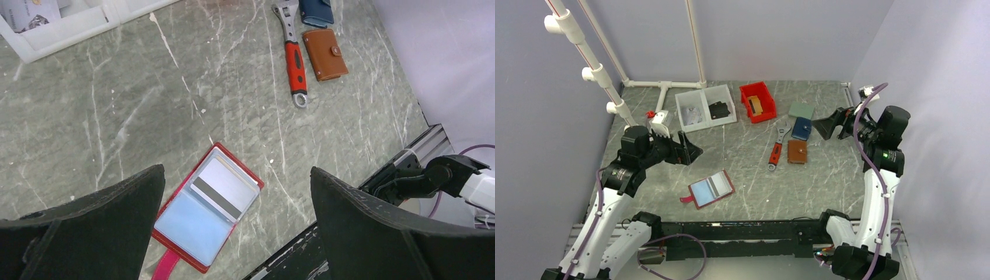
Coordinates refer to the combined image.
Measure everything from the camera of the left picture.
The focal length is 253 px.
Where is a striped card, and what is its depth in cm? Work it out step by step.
Position in the image: (225, 188)
Edge pixels: (203, 169), (247, 206)
Apparent size = √((247 - 203)² + (206 - 169)²) = 57 px
Physical size ≈ 8.7 cm
Distance from the camera = focal length × physical size / apparent size = 253 × 8.7 / 57 = 38.6 cm
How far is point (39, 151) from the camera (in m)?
0.29
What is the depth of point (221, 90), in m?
0.42
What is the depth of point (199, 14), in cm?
42.4
